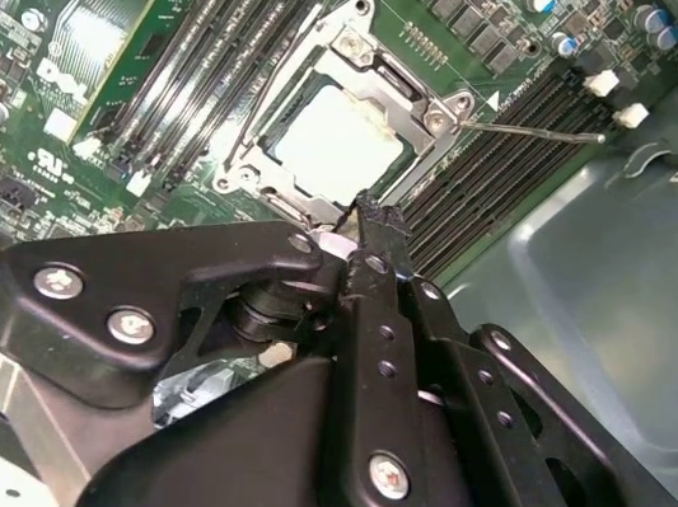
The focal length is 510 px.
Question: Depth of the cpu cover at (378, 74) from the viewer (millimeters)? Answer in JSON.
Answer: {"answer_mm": 197}

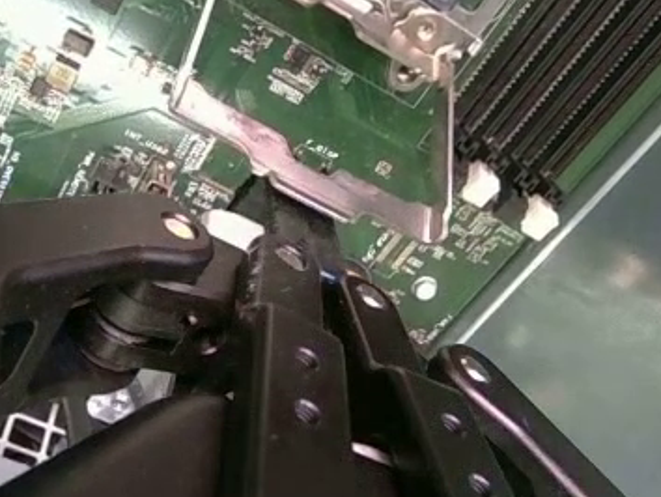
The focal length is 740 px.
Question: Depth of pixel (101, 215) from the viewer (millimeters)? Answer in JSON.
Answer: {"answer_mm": 103}

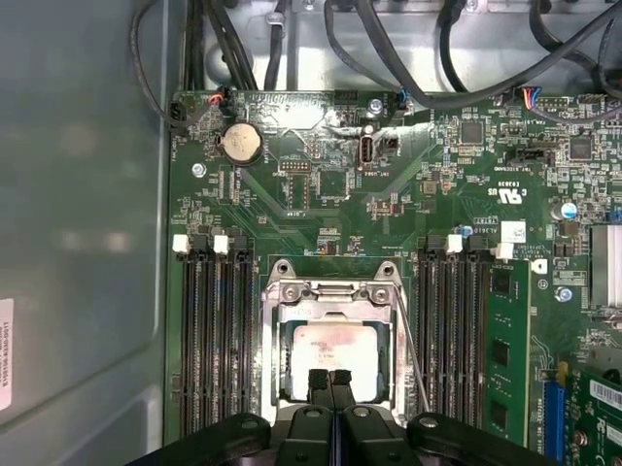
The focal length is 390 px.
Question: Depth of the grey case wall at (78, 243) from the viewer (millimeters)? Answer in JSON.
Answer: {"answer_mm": 136}

